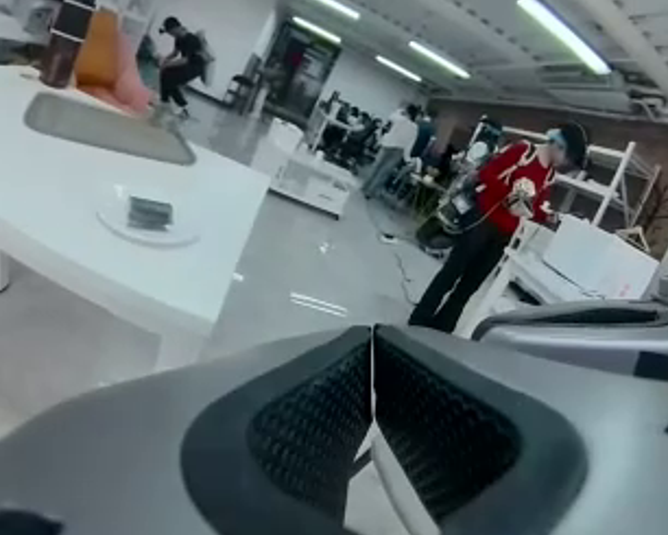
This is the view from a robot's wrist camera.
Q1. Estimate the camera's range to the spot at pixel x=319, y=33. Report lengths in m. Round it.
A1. 4.1 m

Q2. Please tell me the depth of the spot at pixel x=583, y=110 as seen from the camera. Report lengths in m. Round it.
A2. 3.4 m

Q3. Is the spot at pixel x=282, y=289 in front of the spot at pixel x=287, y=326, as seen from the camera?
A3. nope

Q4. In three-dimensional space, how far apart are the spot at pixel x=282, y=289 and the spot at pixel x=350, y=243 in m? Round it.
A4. 1.1 m

